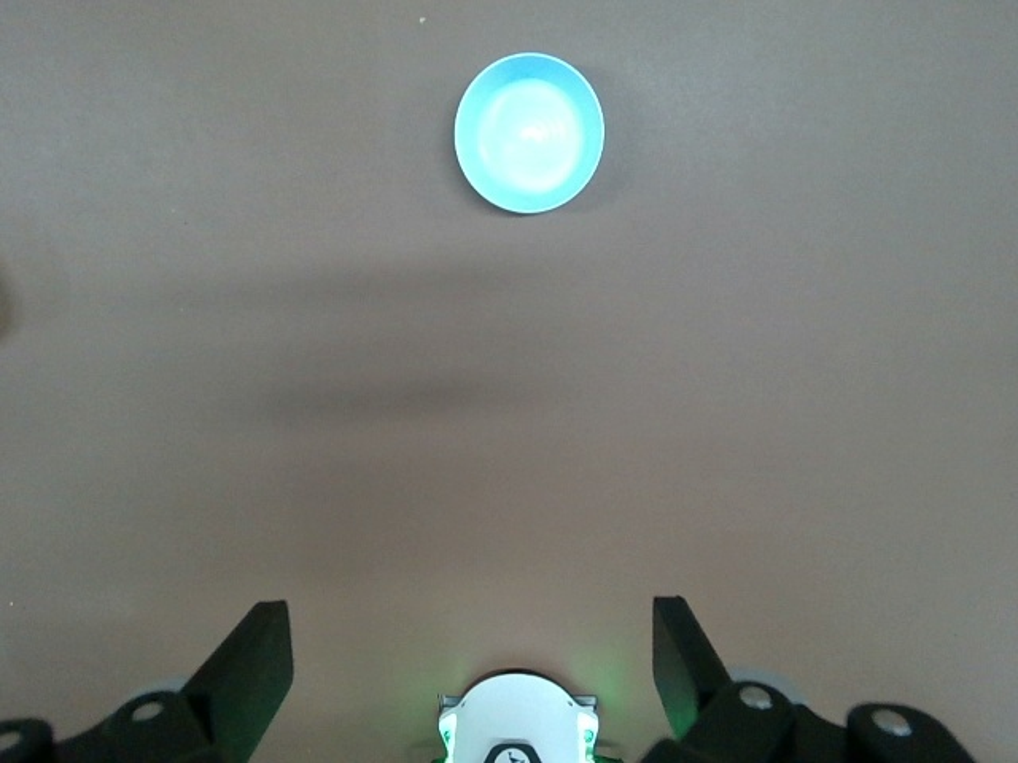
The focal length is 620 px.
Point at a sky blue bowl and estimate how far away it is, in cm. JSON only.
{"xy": [528, 118], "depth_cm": 51.6}
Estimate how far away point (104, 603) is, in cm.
69.6
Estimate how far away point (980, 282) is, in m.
0.55
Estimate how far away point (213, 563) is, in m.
0.67
